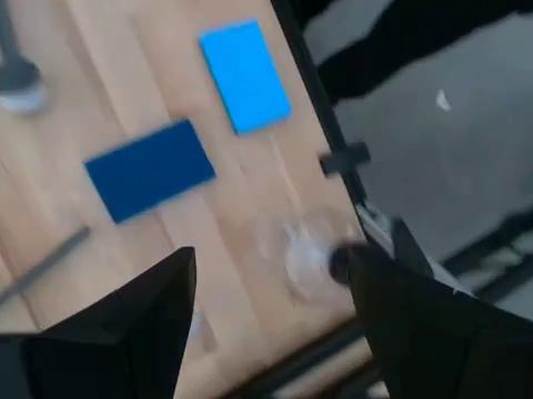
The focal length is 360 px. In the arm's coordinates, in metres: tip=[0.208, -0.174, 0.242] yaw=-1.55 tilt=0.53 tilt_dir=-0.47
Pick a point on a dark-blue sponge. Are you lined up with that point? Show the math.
Dark-blue sponge: at (151, 167)
Where the gripper would land: (186, 251)
Error right in the picture ≈ -0.035 m
Error up in the picture ≈ 0.077 m
Picture right, in the arm's axes = (cos(yaw), sin(yaw)) = (cos(-1.55), sin(-1.55)) = (0.021, -1.000)
Picture up, in the arm's axes = (-sin(yaw), cos(yaw)) = (1.000, 0.021)
Move = error right * picture right + error up * picture up = -0.035 * (0.021, -1.000) + 0.077 * (1.000, 0.021) = (0.076, 0.037) m
Goal = tip + move = (0.208, -0.174) + (0.076, 0.037) = (0.284, -0.137) m
Length of the move = sqrt(0.076^2 + 0.037^2) = 0.085 m
Lined up (within 0.02 m)? 0.085 >= 0.02, so no
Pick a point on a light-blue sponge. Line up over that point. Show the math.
Light-blue sponge: at (245, 75)
Where the gripper would land: (186, 251)
Error right in the picture ≈ 0.054 m
Error up in the picture ≈ 0.175 m
Picture right, in the arm's axes = (cos(yaw), sin(yaw)) = (cos(-1.55), sin(-1.55)) = (0.021, -1.000)
Picture up, in the arm's axes = (-sin(yaw), cos(yaw)) = (1.000, 0.021)
Move = error right * picture right + error up * picture up = 0.054 * (0.021, -1.000) + 0.175 * (1.000, 0.021) = (0.176, -0.050) m
Goal = tip + move = (0.208, -0.174) + (0.176, -0.050) = (0.384, -0.224) m
Length of the move = sqrt(0.176^2 + (-0.050)^2) = 0.183 m
Lined up to begin with (within 0.02 m)? 0.183 >= 0.02, so no
